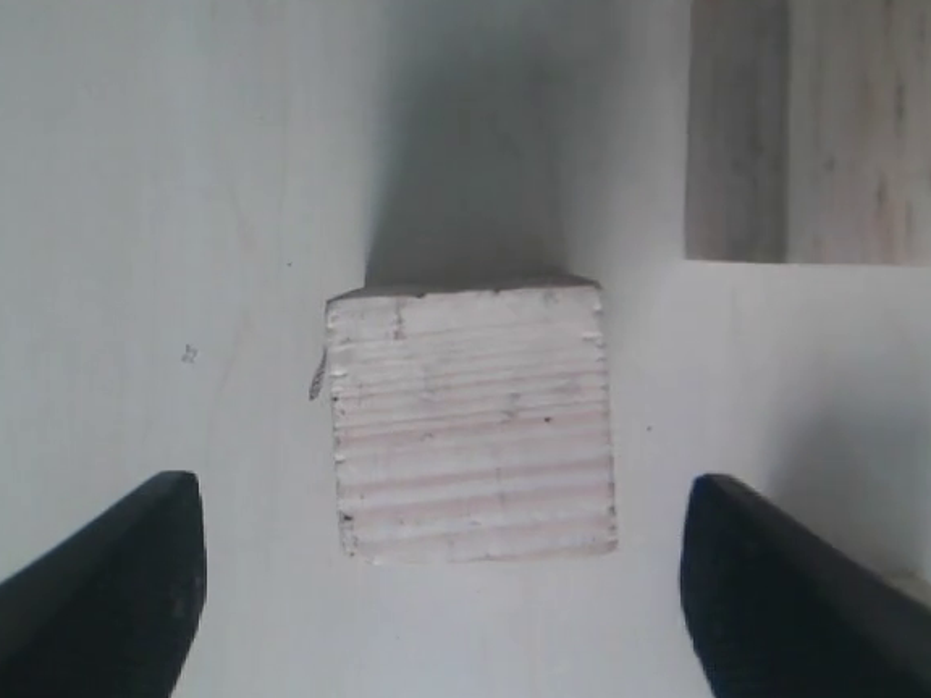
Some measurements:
the smallest cube at <471, 393> how wide
(1) 22.7 cm
(2) 10.5 cm
(3) 4.9 cm
Answer:
(3)
